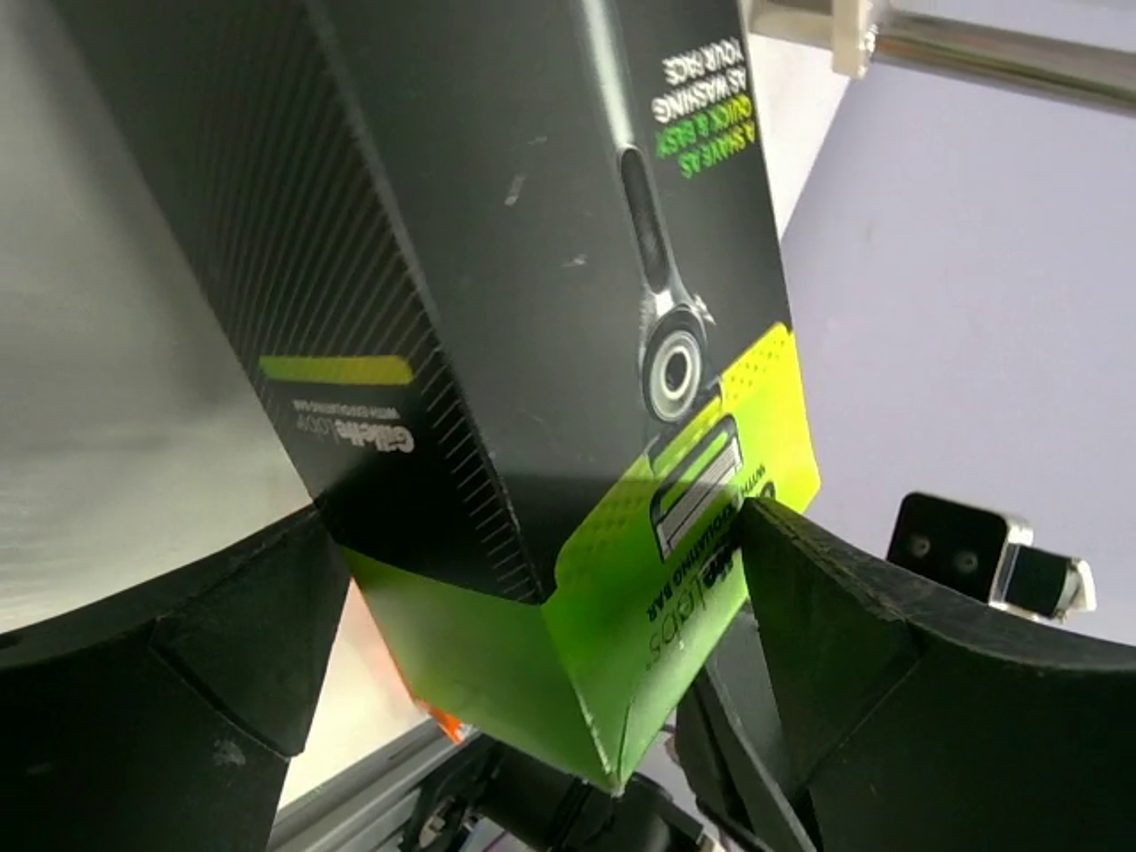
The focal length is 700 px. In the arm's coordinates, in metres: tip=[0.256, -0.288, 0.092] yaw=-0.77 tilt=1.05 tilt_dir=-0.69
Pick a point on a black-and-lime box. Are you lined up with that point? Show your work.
Black-and-lime box: pixel (474, 229)
Going straight down, the gripper lands at: (545, 511)
Offset right in the picture: about -0.014 m
Offset up in the picture: about 0.075 m
Picture right, in the arm's axes = (cos(yaw), sin(yaw)) = (cos(-0.77), sin(-0.77)) = (0.718, -0.696)
Picture up, in the arm's axes = (-sin(yaw), cos(yaw)) = (0.696, 0.718)
Move = offset right * picture right + offset up * picture up = -0.014 * (0.718, -0.696) + 0.075 * (0.696, 0.718) = (0.042, 0.064) m
New position = tip + move = (0.256, -0.288) + (0.042, 0.064) = (0.298, -0.224) m
Distance to move = sqrt(0.042^2 + 0.064^2) = 0.077 m
Lined up (within 0.02 m)? 0.077 >= 0.02, so no
